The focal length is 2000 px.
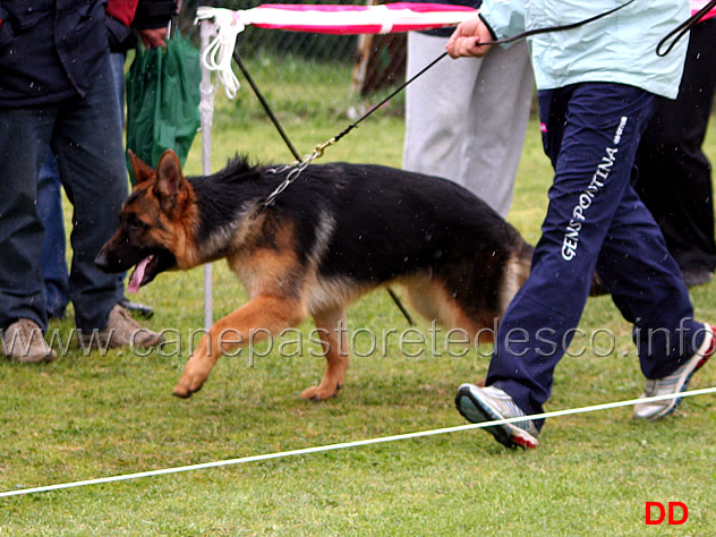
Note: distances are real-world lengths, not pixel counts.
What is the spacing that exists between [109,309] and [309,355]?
40.5 inches

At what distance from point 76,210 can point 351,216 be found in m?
1.89

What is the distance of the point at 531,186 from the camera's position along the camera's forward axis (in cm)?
1838

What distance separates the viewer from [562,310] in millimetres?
6844

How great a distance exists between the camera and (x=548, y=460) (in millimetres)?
6805

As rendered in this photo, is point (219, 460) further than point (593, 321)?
No

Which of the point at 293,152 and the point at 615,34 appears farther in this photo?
the point at 293,152

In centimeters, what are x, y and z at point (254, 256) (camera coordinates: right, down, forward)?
(-41, -5, 796)

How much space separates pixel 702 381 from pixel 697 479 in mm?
2440

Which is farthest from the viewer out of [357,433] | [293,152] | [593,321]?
[593,321]

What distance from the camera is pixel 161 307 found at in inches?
453

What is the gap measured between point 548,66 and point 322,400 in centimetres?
218

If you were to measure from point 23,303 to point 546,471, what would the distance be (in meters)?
3.70

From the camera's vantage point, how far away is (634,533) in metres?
5.47

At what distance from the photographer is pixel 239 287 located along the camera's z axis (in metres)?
12.4

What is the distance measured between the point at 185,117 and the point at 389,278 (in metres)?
1.61

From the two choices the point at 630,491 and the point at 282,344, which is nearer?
the point at 630,491

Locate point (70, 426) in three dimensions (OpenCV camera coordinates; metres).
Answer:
(-1.11, 0.61, 7.74)

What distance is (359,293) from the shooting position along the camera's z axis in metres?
8.38

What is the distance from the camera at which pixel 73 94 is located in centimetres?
891

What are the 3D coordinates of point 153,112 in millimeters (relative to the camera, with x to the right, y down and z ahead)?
(-950, -724, 9296)

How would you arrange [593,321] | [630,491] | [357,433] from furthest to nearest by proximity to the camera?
[593,321] → [357,433] → [630,491]

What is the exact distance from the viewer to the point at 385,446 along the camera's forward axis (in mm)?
7223
